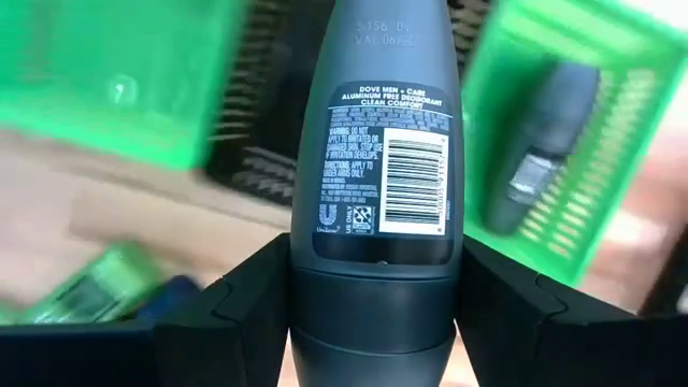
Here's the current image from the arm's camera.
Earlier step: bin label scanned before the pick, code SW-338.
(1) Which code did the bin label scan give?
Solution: The bin label scan gave SW-338.
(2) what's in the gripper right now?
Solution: A dark grey Dove Men+Care deodorant.
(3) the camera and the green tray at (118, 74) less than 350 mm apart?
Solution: Yes.
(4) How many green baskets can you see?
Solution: There are two green baskets in view.
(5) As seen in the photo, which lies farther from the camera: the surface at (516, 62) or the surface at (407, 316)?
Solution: surface at (516, 62)
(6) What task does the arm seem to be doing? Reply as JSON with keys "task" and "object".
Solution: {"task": "picking up or moving an item near some baskets", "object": "dark grey deodorant"}
